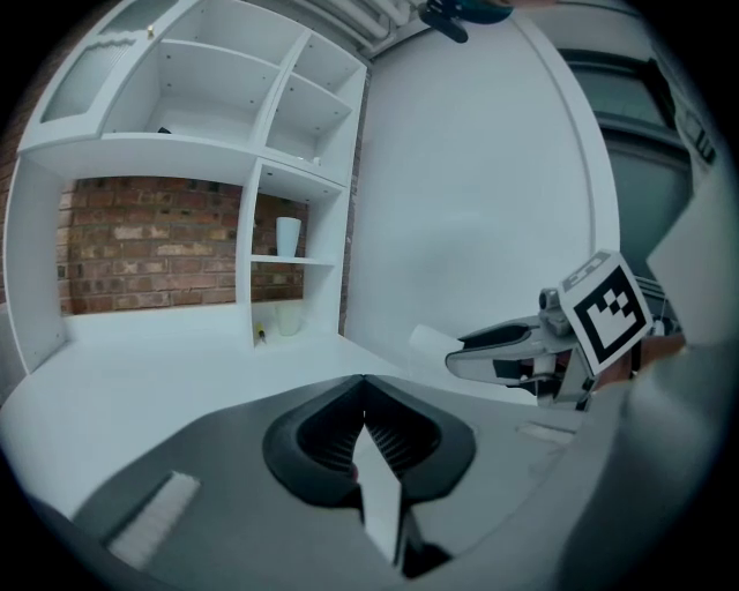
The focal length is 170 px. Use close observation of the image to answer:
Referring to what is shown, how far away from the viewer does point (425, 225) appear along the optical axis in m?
0.71

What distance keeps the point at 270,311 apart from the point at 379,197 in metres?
0.76

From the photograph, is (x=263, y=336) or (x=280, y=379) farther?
(x=263, y=336)

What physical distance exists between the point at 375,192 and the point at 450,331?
0.80 m

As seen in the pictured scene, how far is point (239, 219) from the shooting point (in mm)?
461

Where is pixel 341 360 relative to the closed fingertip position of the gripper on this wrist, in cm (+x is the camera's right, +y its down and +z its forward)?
(-7.7, 12.7, 33.6)

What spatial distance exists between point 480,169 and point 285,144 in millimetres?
783

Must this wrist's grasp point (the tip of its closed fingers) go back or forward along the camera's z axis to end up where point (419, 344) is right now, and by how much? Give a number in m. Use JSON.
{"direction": "forward", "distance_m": 0.090}

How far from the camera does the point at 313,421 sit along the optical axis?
0.203ft

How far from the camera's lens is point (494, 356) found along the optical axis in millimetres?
135

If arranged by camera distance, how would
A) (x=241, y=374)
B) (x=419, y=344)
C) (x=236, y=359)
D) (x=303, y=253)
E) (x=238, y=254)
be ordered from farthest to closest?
(x=303, y=253) > (x=238, y=254) > (x=236, y=359) > (x=241, y=374) > (x=419, y=344)

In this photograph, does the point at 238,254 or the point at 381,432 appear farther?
the point at 238,254

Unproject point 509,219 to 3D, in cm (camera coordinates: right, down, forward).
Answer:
(50.9, -26.3, 49.3)

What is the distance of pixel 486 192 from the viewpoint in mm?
531

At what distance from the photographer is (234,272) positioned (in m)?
0.59

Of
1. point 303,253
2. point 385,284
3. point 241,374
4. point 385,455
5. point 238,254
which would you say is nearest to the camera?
point 385,455

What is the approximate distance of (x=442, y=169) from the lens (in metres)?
0.63

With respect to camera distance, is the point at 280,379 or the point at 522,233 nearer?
the point at 280,379

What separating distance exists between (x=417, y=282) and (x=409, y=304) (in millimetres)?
110

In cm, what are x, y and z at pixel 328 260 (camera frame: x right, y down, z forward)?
(-12.3, -10.6, 54.1)

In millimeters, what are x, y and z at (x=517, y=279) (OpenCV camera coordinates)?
(527, -48, 497)

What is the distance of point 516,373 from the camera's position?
12.3 cm

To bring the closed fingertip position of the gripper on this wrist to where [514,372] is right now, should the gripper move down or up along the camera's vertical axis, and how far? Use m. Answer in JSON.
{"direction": "down", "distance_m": 0.019}

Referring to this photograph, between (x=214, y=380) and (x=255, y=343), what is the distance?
0.17 m

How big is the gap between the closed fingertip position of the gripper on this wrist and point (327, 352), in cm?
40.4

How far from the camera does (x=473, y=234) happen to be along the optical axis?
1.921 ft

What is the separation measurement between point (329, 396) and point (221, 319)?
0.66 m
